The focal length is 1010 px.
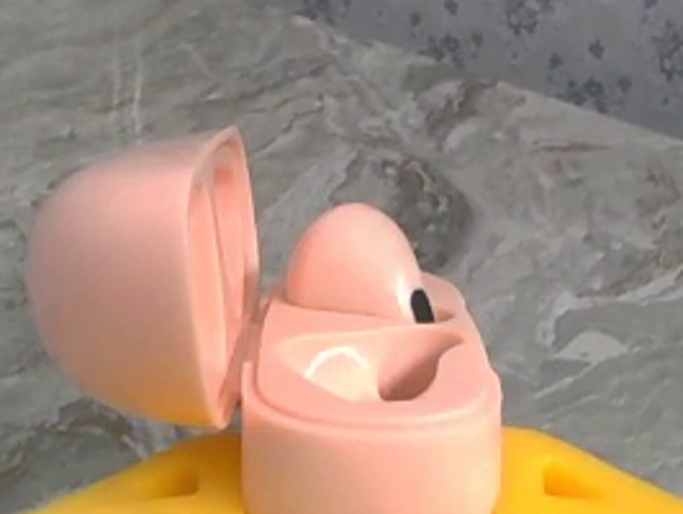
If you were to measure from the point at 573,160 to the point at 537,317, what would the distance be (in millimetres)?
159

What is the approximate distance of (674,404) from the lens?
1.496 ft

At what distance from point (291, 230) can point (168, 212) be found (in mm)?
455

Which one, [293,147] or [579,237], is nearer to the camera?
[579,237]

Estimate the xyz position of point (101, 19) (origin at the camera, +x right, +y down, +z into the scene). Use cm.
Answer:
(-17.7, -17.4, 72.3)

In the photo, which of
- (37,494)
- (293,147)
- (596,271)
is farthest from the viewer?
(293,147)

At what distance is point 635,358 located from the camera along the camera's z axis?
1.566 feet

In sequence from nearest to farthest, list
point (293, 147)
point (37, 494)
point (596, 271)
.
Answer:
point (37, 494) → point (596, 271) → point (293, 147)

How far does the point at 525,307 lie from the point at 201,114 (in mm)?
242

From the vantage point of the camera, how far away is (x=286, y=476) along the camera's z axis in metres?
0.073

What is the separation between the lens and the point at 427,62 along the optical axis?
0.713 m

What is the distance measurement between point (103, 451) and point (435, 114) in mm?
338

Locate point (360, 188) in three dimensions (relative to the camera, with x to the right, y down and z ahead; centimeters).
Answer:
(1.1, -3.9, 57.1)

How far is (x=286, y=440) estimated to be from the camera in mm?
72

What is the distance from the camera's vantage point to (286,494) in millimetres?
74

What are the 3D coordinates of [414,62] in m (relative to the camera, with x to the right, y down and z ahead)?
(0.052, -0.139, 0.711)

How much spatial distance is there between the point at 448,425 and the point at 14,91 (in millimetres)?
601

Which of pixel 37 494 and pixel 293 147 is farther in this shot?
pixel 293 147

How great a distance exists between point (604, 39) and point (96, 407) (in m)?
0.475

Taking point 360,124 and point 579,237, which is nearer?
point 579,237

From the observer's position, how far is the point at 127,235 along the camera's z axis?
0.077 metres

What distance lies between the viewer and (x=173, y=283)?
0.253ft

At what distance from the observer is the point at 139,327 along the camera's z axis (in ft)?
0.259
